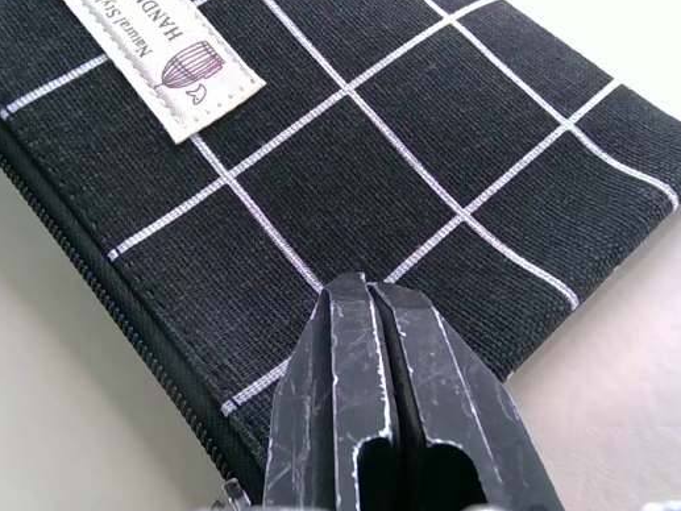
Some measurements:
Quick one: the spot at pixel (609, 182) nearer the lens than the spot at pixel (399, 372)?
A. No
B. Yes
A.
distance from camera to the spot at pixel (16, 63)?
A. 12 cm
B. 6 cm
A.
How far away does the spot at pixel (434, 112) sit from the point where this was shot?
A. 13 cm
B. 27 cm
A.
